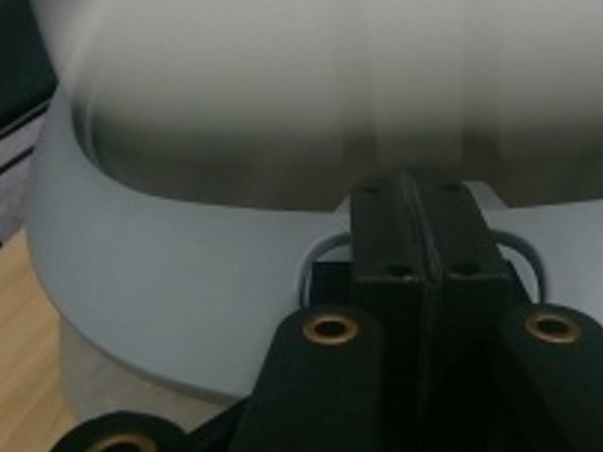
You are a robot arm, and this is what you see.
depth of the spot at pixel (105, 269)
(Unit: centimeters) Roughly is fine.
~12 cm

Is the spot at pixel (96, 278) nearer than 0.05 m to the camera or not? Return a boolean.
false

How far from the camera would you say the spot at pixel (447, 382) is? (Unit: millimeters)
~82 mm

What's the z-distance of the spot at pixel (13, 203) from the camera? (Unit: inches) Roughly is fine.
~55 in

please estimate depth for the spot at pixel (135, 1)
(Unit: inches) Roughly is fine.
~7 in

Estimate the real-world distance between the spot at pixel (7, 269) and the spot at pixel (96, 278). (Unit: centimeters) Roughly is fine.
~39 cm

